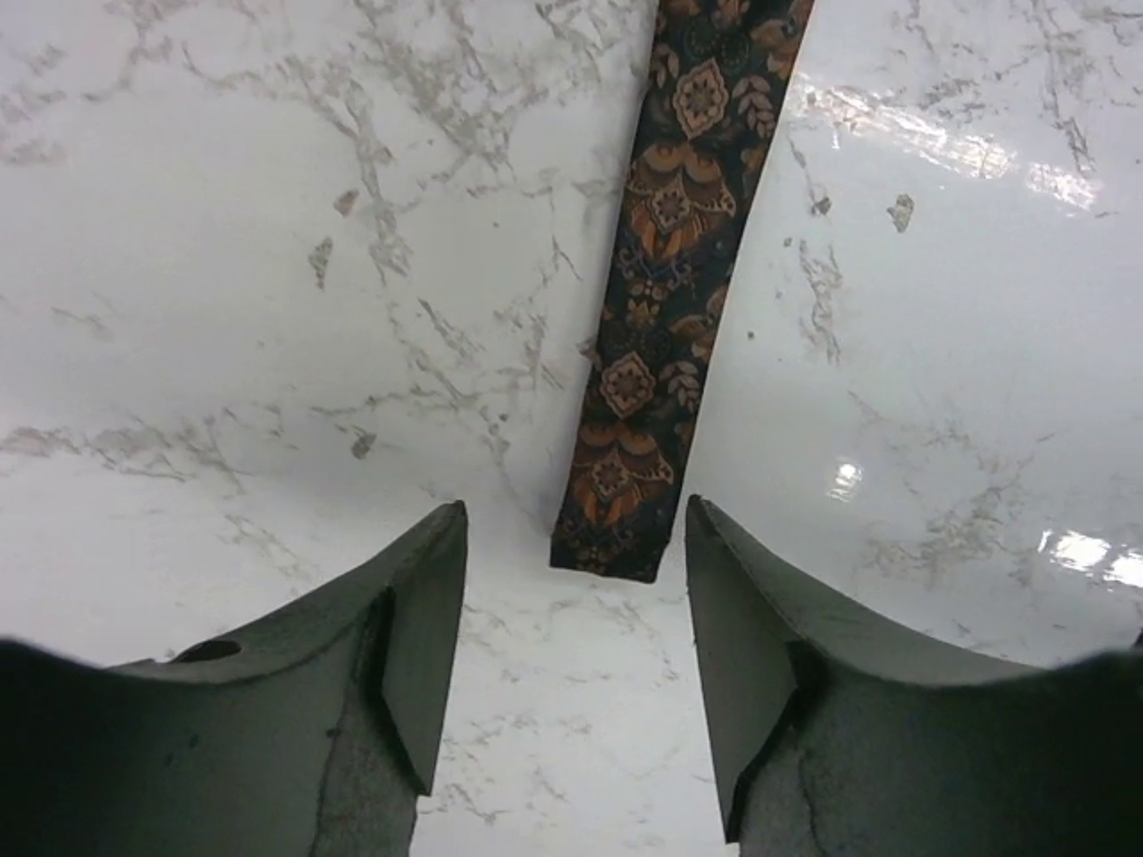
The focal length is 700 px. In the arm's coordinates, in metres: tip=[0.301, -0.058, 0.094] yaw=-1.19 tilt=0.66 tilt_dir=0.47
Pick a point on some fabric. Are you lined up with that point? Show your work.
Fabric: at (724, 54)
Where the gripper would land, going straight down: (593, 436)
Error right in the picture ≈ 0.036 m
Error up in the picture ≈ 0.113 m
Picture right, in the arm's axes = (cos(yaw), sin(yaw)) = (cos(-1.19), sin(-1.19)) = (0.372, -0.928)
Picture up, in the arm's axes = (-sin(yaw), cos(yaw)) = (0.928, 0.372)
Move = error right × picture right + error up × picture up = 0.036 × (0.372, -0.928) + 0.113 × (0.928, 0.372) = (0.118, 0.009) m
New position = tip + move = (0.301, -0.058) + (0.118, 0.009) = (0.419, -0.049) m
Length of the move = √(0.118² + 0.009²) = 0.118 m
Lined up (within 0.02 m)? 0.118 ≥ 0.02, so no
